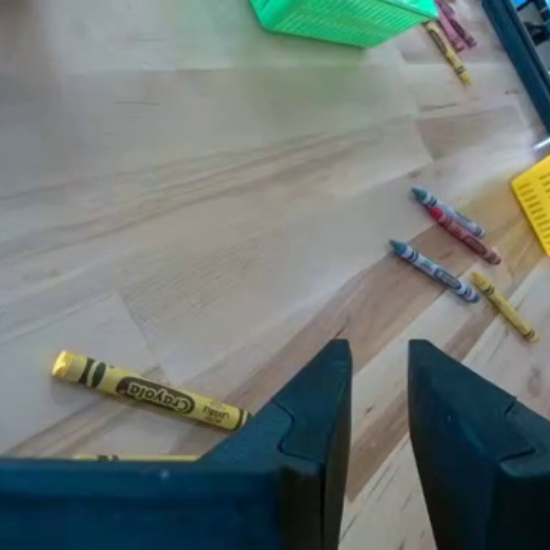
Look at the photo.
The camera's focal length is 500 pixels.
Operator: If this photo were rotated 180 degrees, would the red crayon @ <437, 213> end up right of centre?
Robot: no
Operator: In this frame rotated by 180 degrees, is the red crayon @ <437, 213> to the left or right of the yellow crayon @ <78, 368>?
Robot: left
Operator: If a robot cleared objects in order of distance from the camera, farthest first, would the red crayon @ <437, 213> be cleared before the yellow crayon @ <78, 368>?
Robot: yes
